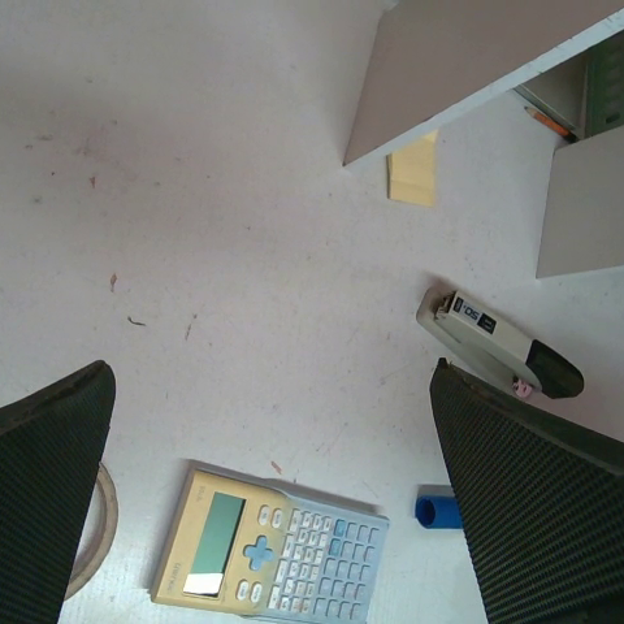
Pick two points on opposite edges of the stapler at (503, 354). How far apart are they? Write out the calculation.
True size ≈ 15.3 cm
Edge pixels: (421, 302), (570, 397)
Apparent size = sqrt((570 - 421)^2 + (397 - 302)^2) = 177 px
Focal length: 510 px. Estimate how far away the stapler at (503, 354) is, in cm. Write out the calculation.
Depth = focal length * true size / apparent size = 510 * 15.3 / 177 = 44.1 cm
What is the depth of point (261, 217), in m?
0.364
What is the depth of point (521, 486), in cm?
9.5
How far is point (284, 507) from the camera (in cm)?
33.6
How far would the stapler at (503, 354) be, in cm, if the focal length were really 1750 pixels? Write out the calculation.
Depth = focal length * true size / apparent size = 1750 * 15.3 / 177 = 151.3 cm
